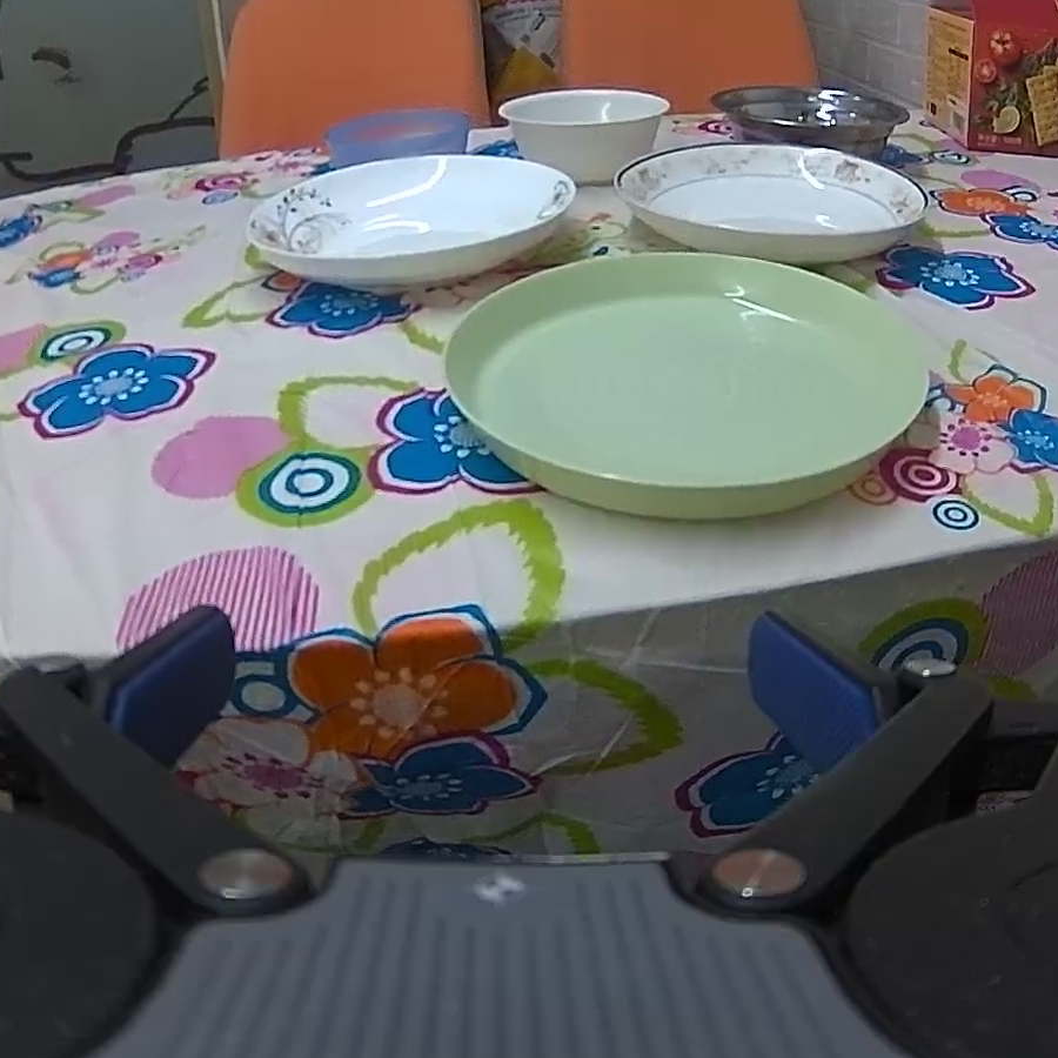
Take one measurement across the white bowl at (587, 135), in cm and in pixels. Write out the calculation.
True size: about 9.1 cm
Edges: (514, 136), (656, 136)
Size in pixels = 656 - 514 = 142 px
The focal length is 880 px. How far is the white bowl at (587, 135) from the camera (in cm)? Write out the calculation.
Depth = focal length * true size / size in pixels = 880 * 9.1 / 142 = 56.4 cm
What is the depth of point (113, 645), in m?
0.224
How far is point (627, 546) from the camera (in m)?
0.252
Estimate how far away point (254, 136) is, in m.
1.084
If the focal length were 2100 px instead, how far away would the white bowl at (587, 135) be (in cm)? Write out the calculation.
Depth = focal length * true size / size in pixels = 2100 * 9.1 / 142 = 134.6 cm
